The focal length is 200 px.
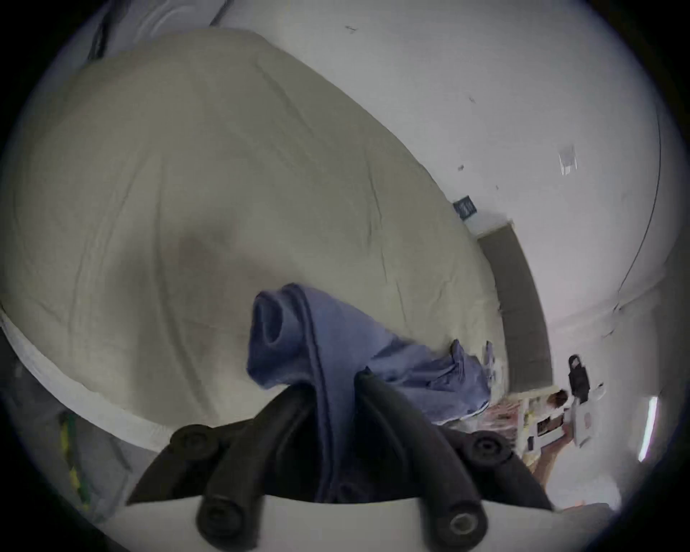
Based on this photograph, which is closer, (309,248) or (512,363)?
(309,248)

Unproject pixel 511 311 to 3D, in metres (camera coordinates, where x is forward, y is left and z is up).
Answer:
(0.926, -0.969, -0.201)

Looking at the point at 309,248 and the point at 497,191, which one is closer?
the point at 309,248

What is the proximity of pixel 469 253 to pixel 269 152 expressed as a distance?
102.0 cm

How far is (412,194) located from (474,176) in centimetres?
78.4

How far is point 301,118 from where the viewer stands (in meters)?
0.346

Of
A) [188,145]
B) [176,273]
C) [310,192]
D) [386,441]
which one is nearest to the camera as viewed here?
[386,441]

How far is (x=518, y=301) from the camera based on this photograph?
2.985ft

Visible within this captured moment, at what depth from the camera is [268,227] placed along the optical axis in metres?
0.226

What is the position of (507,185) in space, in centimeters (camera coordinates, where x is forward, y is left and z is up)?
(97.6, -106.9, 60.1)

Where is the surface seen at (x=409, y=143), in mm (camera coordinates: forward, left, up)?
(921, -348, 729)

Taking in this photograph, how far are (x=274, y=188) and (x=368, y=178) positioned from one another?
26.4 centimetres

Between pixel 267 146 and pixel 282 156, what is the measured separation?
0.030 meters

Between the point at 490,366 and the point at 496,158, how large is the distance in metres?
1.133

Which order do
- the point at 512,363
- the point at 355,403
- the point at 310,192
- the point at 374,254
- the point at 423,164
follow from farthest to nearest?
the point at 423,164, the point at 512,363, the point at 374,254, the point at 310,192, the point at 355,403

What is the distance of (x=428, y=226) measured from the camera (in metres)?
0.604

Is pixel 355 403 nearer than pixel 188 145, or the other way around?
pixel 355 403

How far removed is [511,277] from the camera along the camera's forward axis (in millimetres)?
1005

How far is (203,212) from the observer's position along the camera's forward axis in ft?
0.576

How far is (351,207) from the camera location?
349 mm

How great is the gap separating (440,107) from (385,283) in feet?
3.318

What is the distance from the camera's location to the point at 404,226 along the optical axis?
471 mm

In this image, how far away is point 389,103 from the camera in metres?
0.747
